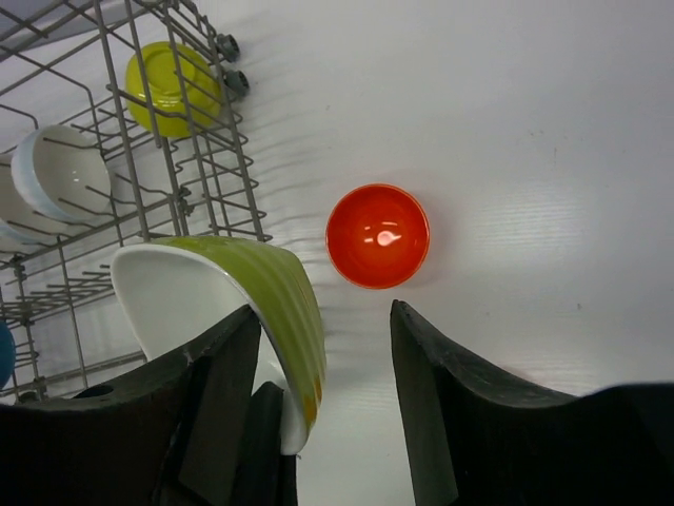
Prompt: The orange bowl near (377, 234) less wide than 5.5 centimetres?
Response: No.

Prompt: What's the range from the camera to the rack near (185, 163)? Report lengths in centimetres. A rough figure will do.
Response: 56 centimetres.

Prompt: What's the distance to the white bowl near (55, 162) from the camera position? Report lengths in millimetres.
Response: 497 millimetres.

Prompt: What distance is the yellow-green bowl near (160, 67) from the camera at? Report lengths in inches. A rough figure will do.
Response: 18 inches.

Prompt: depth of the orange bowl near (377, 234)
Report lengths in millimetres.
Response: 479 millimetres.

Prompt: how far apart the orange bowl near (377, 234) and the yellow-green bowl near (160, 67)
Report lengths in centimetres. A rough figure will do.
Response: 31 centimetres.

